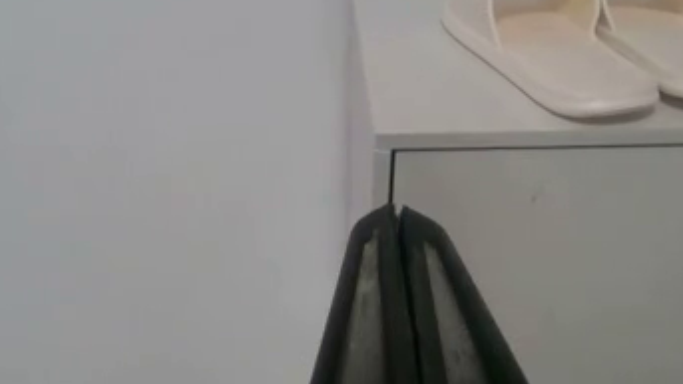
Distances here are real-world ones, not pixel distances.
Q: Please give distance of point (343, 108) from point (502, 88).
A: 226 millimeters
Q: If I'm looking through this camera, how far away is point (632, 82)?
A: 321 millimeters
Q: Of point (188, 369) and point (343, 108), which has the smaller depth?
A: Point (343, 108)
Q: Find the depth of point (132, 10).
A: 508 millimeters
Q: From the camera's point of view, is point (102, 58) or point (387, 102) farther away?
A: Point (102, 58)
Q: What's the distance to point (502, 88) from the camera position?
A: 343 millimeters
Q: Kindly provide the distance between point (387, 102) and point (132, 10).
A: 275 millimeters
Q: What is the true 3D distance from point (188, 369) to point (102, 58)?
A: 353 millimeters
